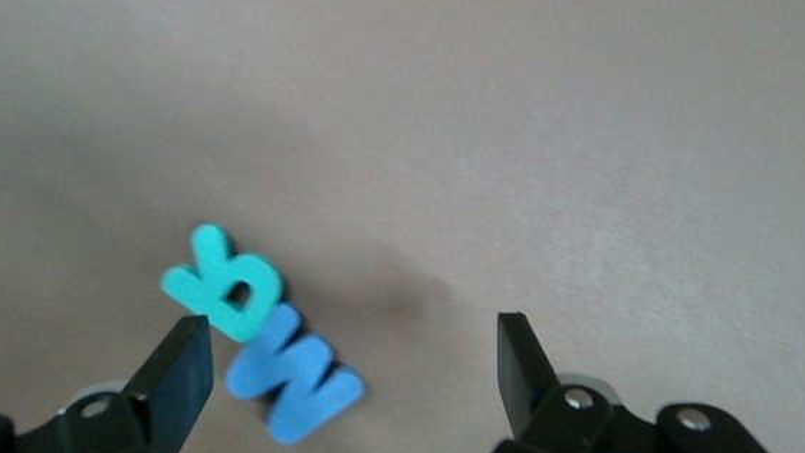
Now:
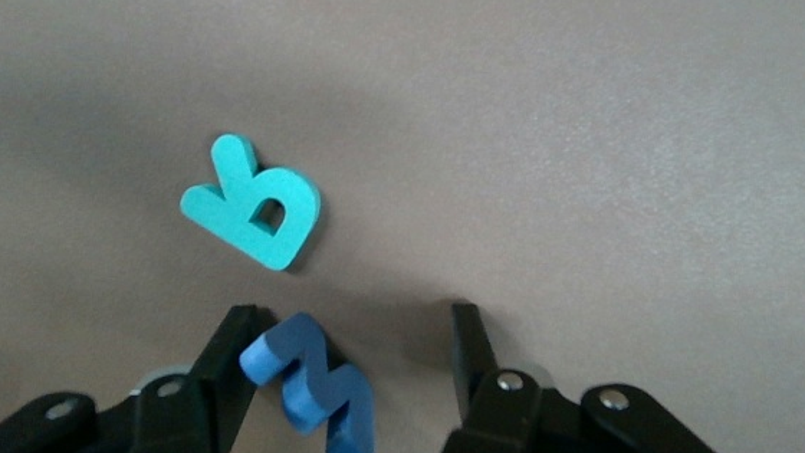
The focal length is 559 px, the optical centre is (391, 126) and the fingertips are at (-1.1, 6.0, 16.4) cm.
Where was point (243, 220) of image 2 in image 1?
[214, 298]
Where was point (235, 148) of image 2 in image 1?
[213, 235]
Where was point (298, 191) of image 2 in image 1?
[264, 275]
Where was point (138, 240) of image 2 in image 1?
[117, 306]
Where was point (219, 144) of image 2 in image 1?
[199, 231]
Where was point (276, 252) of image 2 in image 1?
[242, 327]
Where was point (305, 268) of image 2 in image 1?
[266, 343]
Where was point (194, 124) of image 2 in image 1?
[178, 210]
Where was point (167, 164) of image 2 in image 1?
[151, 245]
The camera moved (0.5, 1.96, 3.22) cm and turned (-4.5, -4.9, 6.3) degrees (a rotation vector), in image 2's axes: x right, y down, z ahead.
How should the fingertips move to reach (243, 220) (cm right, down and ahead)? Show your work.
Match in image 1: (214, 298)
Lens distortion: small
Corrected for the turn = (214, 298) rotated by (4.5, 4.9, -6.3) degrees = (285, 263)
Parallax in y = 263 − 220 = 43 px
Pixels from centre = 263 − 126 = 137 px
Depth = (focal length × move down − pixels from centre × move ahead) / parallax = (559 × 1.96 − 137 × 3.22) / 43 = (1095.64 − 441.14) / 43 = 654.5 / 43 = 15.2 cm
Right of the camera = (x − centre x) × depth / focal length = (243 − 391) × 15.2 / 559 = -4.0 cm
Down from the camera = (y − centre y) × depth / focal length = (220 − 126) × 15.2 / 559 = 2.6 cm
From the fingertips = (right, down, depth) − fingertips = (-4.0, 2.6, 15.2) − (-1.1, 6.0, 16.4) = (-2.9, -3.4, -1.2) cm
If I closed now, would that point be between the fingertips? no
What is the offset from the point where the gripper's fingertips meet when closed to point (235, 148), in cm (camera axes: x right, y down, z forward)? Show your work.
Match in image 1: (213, 235)
Lens distortion: small
Corrected for the turn = (213, 235) rotated by (4.5, 4.9, -6.3) degrees = (276, 204)
Parallax in y = 204 − 148 = 56 px
Pixels from centre = 204 − 126 = 78 px
Depth = (focal length × move down − pixels from centre × move ahead) / parallax = (559 × 1.96 − 78 × 3.22) / 56 = (1095.64 − 251.16) / 56 = 844.48 / 56 = 15.1 cm
Right of the camera = (x − centre x) × depth / focal length = (235 − 391) × 15.1 / 559 = -4.2 cm
Down from the camera = (y − centre y) × depth / focal length = (148 − 126) × 15.1 / 559 = 0.6 cm
From the fingertips = (right, down, depth) − fingertips = (-4.2, 0.6, 15.1) − (-1.1, 6.0, 16.4) = (-3.1, -5.4, -1.3) cm
If I closed now, would that point be between the fingertips? no
